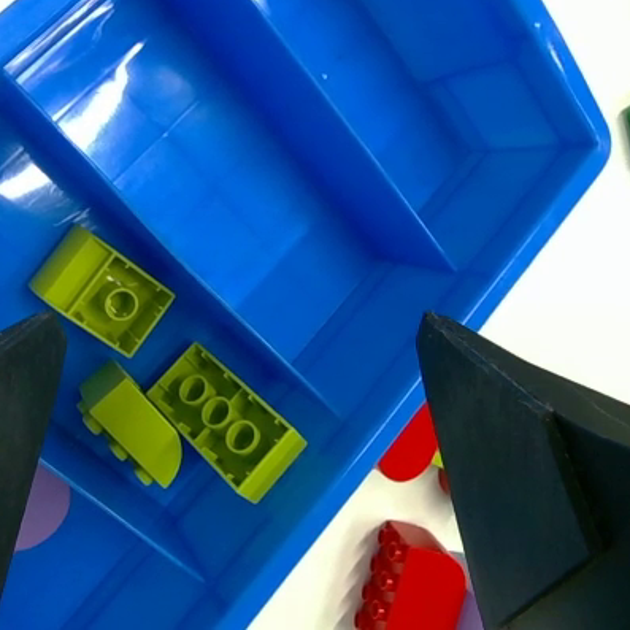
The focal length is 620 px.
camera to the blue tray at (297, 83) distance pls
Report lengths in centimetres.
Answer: Seen from the camera, the blue tray at (297, 83) lies at a depth of 24.3 centimetres.
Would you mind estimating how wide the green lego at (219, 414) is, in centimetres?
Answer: The green lego at (219, 414) is roughly 3.2 centimetres across.
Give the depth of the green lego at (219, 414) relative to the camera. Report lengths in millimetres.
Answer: From where the picture was taken, the green lego at (219, 414) is about 256 millimetres away.
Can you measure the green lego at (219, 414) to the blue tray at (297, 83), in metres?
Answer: In the real scene, the green lego at (219, 414) and the blue tray at (297, 83) are separated by 0.137 metres, point to point.
